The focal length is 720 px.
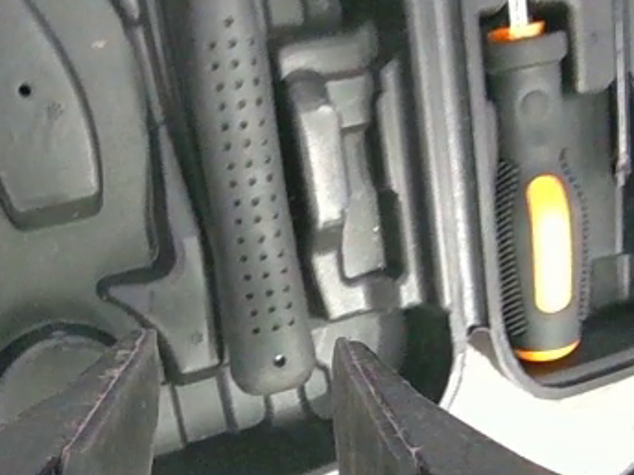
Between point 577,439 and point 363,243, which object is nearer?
point 363,243

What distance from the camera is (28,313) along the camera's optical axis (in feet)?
0.562

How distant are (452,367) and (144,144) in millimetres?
102

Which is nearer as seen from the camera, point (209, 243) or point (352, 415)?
point (352, 415)

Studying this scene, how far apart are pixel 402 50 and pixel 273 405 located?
104 millimetres

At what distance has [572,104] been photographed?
22.3 centimetres

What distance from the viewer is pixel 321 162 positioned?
7.14 inches

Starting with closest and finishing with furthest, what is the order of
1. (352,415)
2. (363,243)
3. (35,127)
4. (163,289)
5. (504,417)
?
(352,415) < (35,127) < (163,289) < (363,243) < (504,417)

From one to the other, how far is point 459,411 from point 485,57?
0.118m

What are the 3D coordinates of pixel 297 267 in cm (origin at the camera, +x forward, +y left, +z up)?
(18.8, 0.5, -0.8)

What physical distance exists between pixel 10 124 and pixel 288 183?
0.068 meters

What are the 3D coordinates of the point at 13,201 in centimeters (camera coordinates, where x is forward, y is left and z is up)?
(15.8, 6.8, 0.8)

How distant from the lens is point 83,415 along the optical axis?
9.6 cm

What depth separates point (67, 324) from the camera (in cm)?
17.3

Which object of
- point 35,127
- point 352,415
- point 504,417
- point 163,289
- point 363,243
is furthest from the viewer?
point 504,417

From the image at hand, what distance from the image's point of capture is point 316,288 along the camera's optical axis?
0.646ft

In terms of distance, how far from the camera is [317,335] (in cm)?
21.0

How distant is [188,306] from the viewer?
17.9 cm

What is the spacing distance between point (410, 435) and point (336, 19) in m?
0.135

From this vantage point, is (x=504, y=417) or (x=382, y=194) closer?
(x=382, y=194)

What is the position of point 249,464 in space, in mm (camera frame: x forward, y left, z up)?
(193, 18, -62)

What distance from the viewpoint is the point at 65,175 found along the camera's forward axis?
0.529 feet
